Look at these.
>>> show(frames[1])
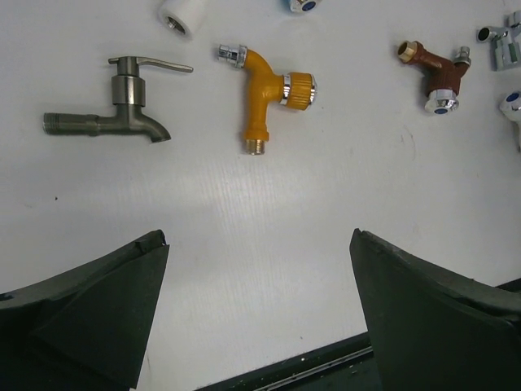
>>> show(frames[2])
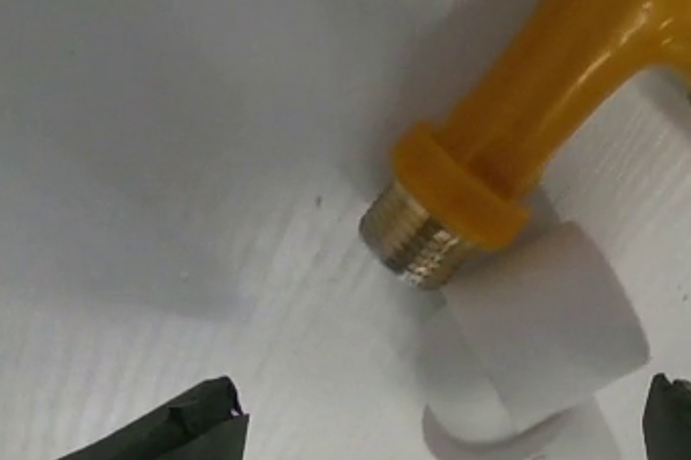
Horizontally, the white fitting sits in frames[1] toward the left.
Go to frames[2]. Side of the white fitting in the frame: right.
